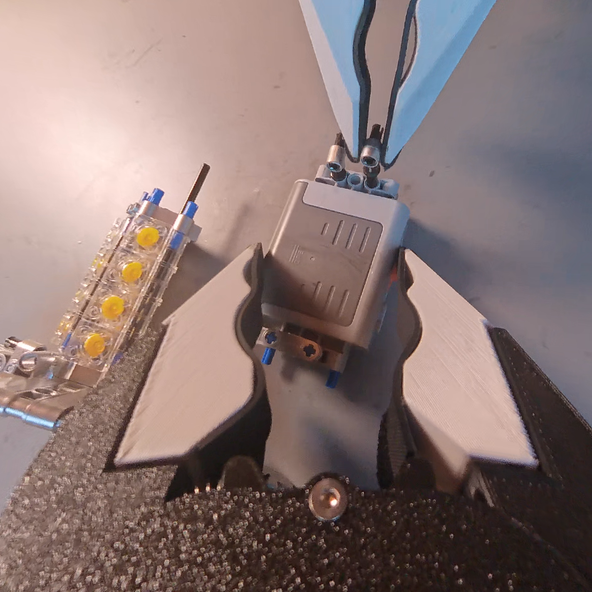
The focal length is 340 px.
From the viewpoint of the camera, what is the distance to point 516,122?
166mm

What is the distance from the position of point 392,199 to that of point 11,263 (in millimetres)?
225

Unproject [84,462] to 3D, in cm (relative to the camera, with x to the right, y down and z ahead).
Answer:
(-3.7, 3.0, 6.6)

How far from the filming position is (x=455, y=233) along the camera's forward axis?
0.526 feet

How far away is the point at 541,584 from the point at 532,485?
0.65 inches

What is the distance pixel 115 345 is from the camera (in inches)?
5.83

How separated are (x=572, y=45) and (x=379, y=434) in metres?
0.238

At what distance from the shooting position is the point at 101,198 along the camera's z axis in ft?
0.716

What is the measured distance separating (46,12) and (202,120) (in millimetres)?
181

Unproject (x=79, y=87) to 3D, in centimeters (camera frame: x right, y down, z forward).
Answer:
(-14.6, -14.5, 24.8)

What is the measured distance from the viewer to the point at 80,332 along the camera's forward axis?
14.7 centimetres

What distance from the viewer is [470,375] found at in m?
0.074

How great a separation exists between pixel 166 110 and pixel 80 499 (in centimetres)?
23.0

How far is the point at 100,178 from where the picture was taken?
223 millimetres

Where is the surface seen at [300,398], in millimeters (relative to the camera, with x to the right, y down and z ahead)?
(4, 48, 160)

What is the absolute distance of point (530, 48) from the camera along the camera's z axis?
0.571ft

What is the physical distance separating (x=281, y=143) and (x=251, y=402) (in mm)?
168

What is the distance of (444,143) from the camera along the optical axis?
0.173 metres
